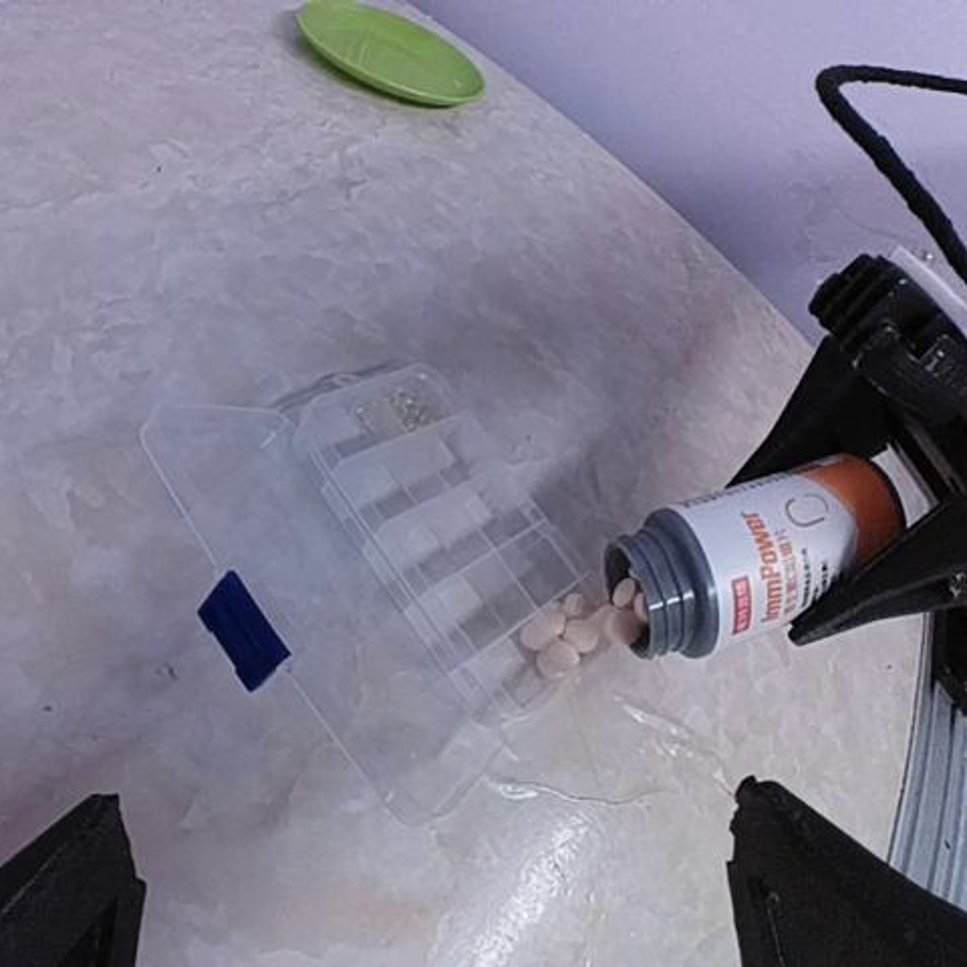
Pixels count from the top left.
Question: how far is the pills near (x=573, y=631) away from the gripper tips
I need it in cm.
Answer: That's about 17.1 cm.

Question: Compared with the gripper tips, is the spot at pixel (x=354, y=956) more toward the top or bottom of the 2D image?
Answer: The spot at pixel (x=354, y=956) is nearer the bottom of the 2D image than the gripper tips.

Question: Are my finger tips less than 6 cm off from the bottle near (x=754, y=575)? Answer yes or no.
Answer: No

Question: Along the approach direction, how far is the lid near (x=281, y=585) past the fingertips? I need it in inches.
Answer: 4.7 in forward.

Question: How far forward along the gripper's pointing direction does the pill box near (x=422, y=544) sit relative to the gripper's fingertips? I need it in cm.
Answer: Estimated 15.3 cm.

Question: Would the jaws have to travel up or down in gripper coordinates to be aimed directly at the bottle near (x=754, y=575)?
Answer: Move the gripper down.

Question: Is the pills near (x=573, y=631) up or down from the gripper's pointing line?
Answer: It's down.

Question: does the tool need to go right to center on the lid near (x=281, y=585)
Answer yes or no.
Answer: No

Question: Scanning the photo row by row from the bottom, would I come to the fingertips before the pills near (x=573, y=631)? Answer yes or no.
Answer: Yes.

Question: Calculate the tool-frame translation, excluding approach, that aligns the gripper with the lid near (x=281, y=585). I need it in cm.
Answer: Move the gripper 4.5 cm left and 3.6 cm down.

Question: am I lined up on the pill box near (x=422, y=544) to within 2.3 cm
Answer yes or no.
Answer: No

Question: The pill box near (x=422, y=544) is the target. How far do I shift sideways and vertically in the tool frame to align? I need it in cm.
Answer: It's 0.1 cm left and 4.2 cm down.

